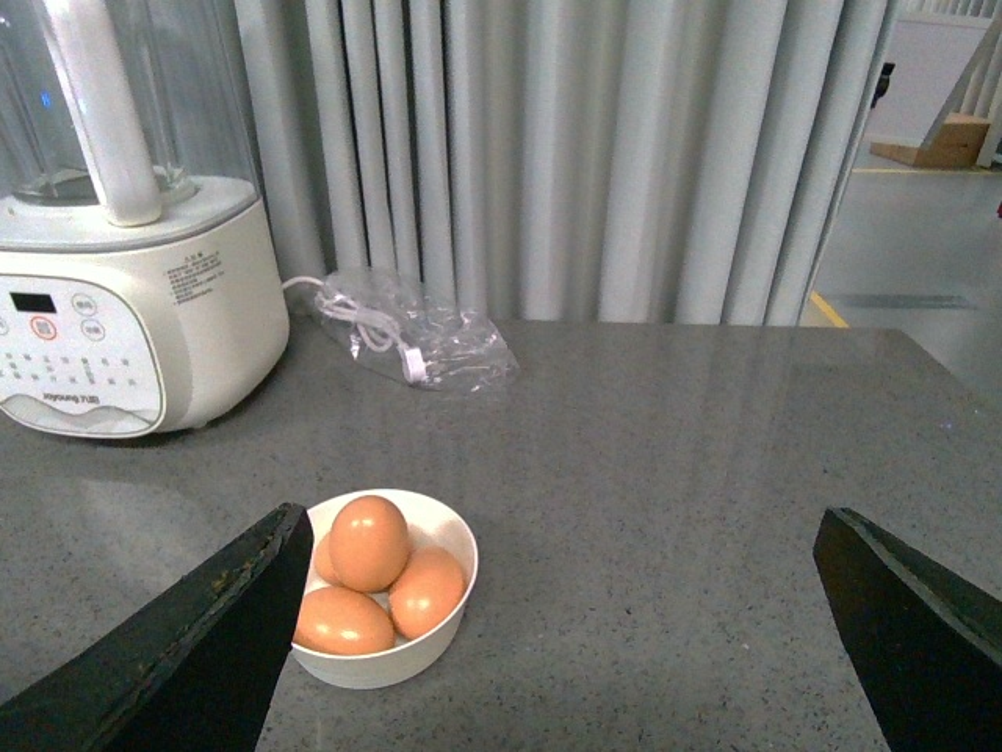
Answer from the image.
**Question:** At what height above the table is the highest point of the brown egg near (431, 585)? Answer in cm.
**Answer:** around 4.2 cm

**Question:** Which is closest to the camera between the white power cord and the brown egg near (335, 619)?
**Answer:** the brown egg

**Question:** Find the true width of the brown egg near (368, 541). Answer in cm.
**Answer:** around 4.4 cm

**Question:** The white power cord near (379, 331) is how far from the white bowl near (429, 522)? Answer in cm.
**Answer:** around 32.2 cm

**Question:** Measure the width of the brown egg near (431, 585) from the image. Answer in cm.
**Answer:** around 4.8 cm

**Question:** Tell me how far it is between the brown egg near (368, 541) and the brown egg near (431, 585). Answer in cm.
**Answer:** around 4.2 cm

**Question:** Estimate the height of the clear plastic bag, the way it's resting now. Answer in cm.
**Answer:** around 5.2 cm

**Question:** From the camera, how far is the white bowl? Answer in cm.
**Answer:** around 38.6 cm

